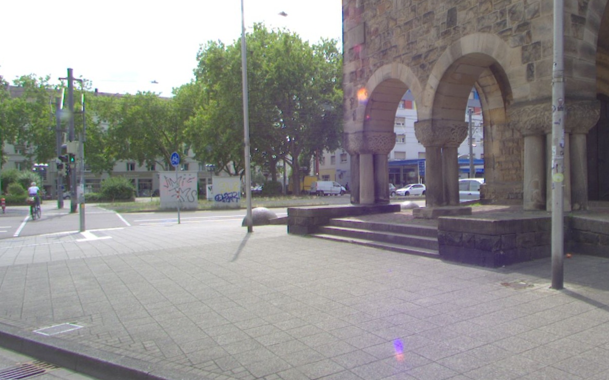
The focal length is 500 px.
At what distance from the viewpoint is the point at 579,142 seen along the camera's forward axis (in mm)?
8004

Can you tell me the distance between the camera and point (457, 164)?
11.0 metres

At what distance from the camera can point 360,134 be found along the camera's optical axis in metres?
13.1

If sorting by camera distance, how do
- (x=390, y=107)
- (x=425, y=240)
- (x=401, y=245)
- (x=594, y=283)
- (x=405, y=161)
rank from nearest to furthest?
(x=594, y=283), (x=425, y=240), (x=401, y=245), (x=390, y=107), (x=405, y=161)

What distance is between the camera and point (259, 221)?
1725 cm

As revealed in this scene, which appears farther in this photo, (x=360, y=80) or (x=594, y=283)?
(x=360, y=80)

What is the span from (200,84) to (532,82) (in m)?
73.2

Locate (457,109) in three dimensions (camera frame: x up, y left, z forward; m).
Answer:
(1.73, -3.40, 10.81)

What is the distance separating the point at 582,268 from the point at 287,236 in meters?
7.32

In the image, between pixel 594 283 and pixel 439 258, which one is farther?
pixel 439 258

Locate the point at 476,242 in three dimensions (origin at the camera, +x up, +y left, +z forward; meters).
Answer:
(-0.74, -2.54, 7.18)

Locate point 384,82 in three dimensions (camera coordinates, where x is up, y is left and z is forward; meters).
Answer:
(2.55, -1.98, 12.25)

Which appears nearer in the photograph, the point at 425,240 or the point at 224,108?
the point at 425,240

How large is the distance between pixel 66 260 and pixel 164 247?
1913 mm

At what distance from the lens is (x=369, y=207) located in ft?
42.6

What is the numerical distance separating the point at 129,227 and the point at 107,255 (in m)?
9.74

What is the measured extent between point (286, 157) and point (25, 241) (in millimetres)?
50951

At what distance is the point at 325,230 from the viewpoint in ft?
39.4

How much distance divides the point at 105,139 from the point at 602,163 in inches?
3179

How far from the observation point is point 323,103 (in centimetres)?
5786

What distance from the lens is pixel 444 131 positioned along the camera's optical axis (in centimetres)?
1066

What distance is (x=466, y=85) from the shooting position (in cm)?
1063

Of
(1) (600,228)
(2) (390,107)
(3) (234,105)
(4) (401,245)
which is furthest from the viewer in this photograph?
(3) (234,105)
